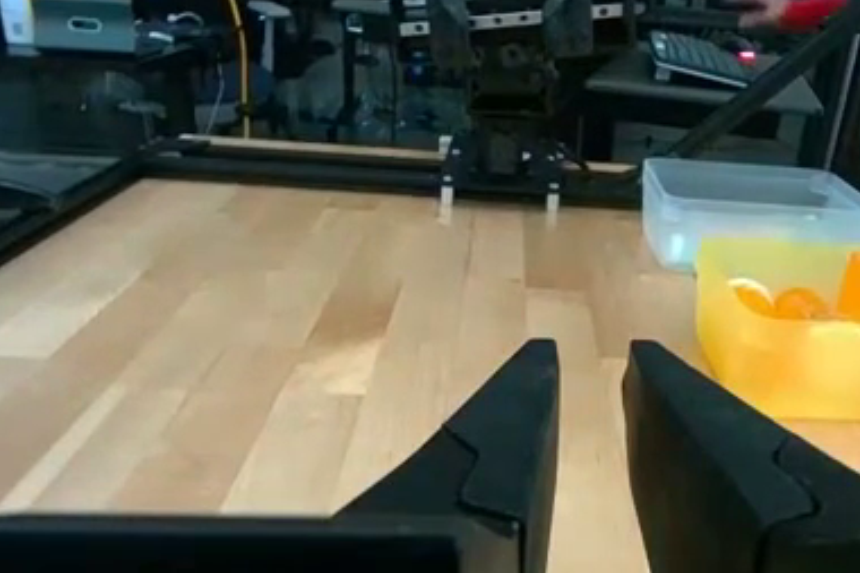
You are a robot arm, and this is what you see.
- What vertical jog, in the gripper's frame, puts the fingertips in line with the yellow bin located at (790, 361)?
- down 14.2 centimetres
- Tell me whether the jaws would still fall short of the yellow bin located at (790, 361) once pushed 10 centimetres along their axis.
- yes
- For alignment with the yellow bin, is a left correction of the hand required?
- no
